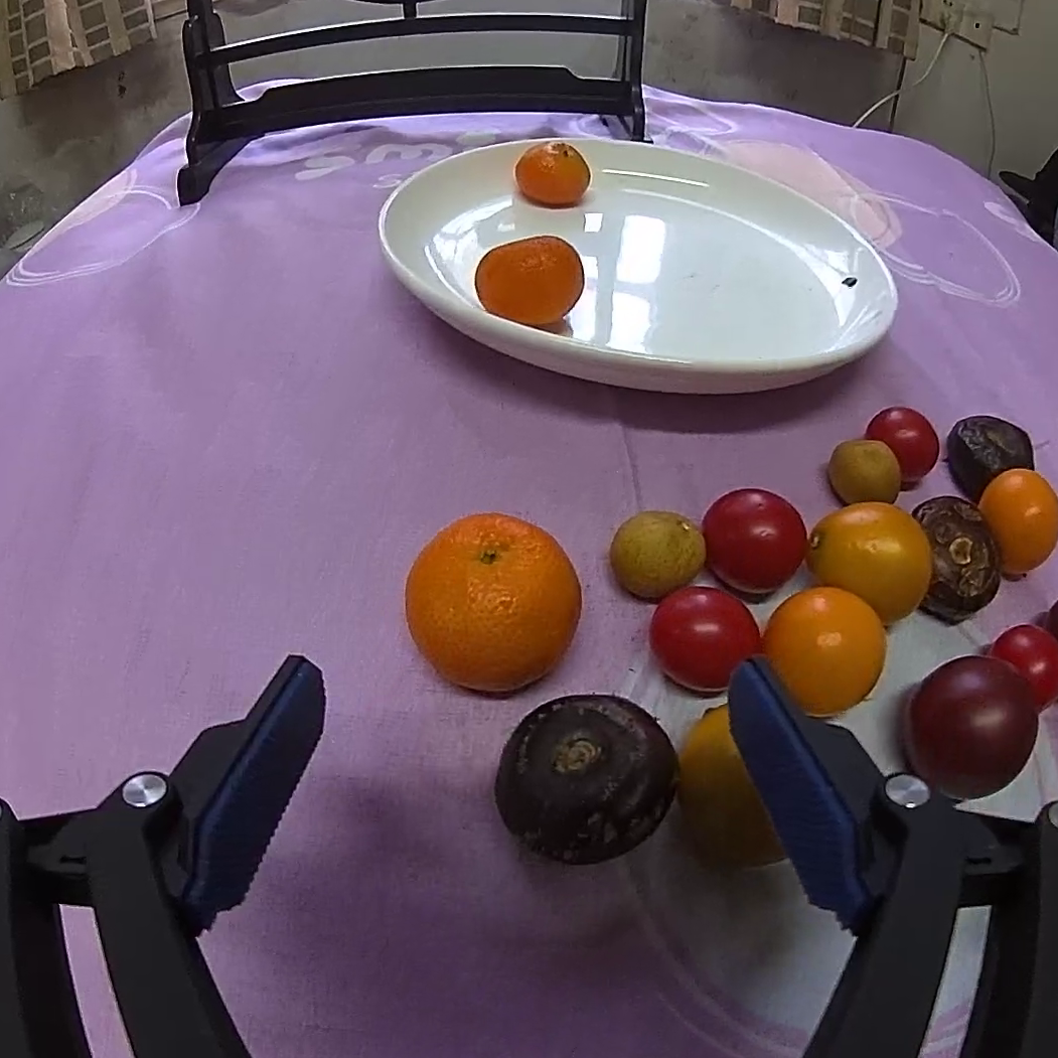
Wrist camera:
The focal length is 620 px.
Query: Across, is the big orange at (491, 595) bigger than 0.91 inches? Return a boolean.
Result: true
Query: Do you think the purple cloth at (183, 458) or the white plate at (721, 281) is closer to the camera?
Result: The purple cloth is in front.
